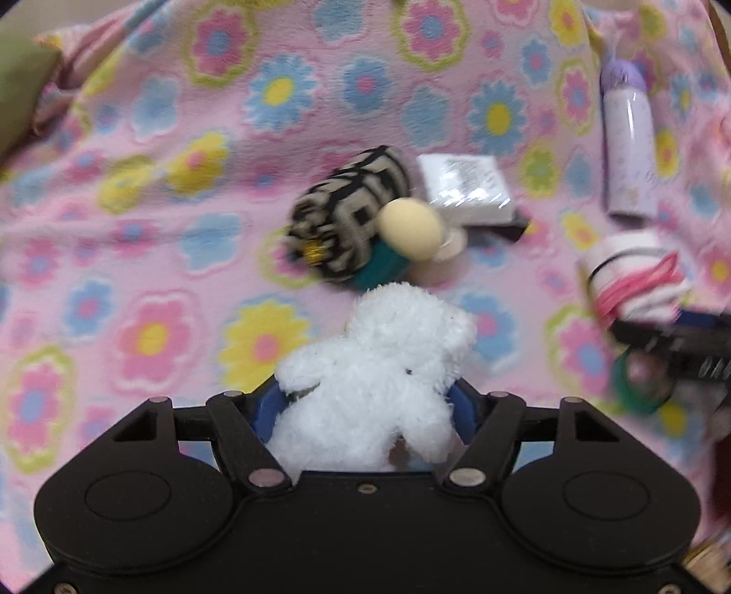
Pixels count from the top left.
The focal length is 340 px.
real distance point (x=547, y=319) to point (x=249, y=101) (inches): 11.0
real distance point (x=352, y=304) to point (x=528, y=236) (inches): 6.5
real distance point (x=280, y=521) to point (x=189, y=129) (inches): 11.4
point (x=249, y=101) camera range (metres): 0.232
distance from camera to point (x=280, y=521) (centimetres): 4.8
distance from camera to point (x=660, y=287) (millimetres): 174
